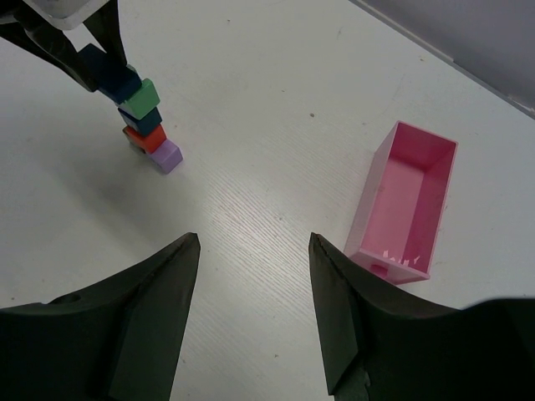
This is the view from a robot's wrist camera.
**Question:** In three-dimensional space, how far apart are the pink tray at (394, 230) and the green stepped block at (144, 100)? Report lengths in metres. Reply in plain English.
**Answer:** Straight-line distance, the pink tray at (394, 230) to the green stepped block at (144, 100): 0.32 m.

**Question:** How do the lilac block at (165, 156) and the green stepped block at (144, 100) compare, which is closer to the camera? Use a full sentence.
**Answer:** The lilac block at (165, 156) and the green stepped block at (144, 100) differ in depth, and the closer of them is the green stepped block.

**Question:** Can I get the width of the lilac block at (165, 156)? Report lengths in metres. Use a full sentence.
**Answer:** A gripper closing on the lilac block at (165, 156) needs an opening of about 0.03 m.

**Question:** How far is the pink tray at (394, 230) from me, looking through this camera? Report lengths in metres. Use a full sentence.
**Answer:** The range from the camera to the pink tray at (394, 230) is 0.41 m.

